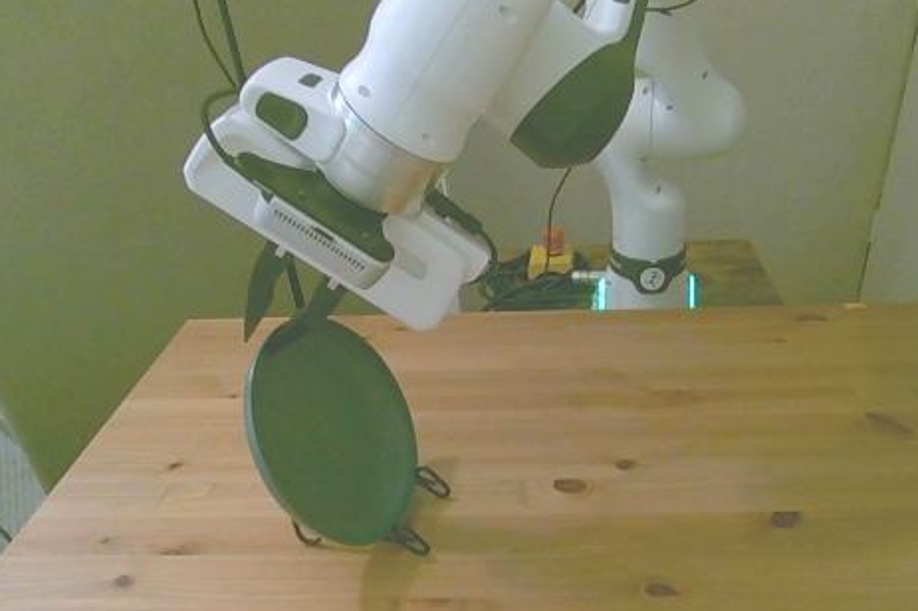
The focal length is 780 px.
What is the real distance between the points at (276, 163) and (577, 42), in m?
0.216
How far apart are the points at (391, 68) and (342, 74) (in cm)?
4.5
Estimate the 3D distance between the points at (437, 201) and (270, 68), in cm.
13.1
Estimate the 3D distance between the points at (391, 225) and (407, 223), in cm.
1.1
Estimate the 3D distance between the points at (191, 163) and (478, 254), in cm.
19.8
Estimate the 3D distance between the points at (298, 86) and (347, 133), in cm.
5.0
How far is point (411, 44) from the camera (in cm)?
43.4
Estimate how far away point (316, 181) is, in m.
0.506
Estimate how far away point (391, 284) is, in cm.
55.1
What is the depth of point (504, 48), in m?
0.441
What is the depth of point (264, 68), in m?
0.486
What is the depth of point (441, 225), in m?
0.537
